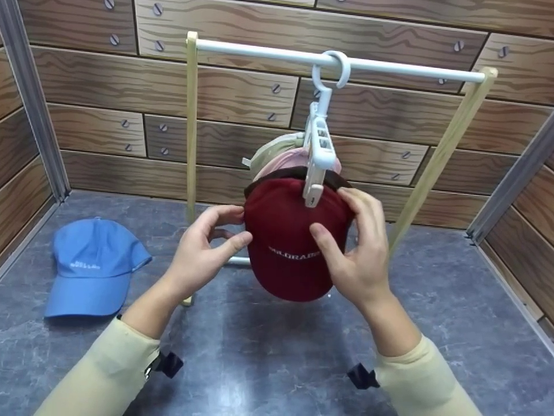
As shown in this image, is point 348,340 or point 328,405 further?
point 348,340

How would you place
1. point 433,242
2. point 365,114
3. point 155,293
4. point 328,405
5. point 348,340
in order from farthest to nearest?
point 433,242 > point 365,114 > point 348,340 > point 328,405 > point 155,293

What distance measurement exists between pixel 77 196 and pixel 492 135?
41.45 inches

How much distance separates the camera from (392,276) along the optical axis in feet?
2.52

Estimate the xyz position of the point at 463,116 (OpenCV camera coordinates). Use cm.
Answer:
(28.8, -14.4, 52.2)

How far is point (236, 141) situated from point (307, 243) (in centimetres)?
40.4

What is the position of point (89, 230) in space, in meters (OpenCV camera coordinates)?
(-0.386, 0.046, 0.610)

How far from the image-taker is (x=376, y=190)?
897 millimetres

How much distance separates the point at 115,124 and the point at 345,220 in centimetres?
60.4

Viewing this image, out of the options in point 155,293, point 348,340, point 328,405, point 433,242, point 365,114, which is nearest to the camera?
point 155,293

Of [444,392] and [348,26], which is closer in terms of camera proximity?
[444,392]

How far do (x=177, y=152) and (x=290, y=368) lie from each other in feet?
1.82

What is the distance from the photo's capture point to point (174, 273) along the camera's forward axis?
413mm

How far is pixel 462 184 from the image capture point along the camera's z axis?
0.90 meters

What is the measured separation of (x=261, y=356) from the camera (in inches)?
22.10

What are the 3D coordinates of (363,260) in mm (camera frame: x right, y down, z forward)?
(107, 66, 413)

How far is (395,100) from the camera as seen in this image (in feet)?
2.43

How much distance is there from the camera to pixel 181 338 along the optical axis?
0.56 meters

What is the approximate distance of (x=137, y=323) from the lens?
39.1cm

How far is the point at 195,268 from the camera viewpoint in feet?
1.36

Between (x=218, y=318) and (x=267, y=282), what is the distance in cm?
13.8

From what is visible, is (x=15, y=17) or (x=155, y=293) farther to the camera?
(x=15, y=17)

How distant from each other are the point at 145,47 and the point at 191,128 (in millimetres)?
293
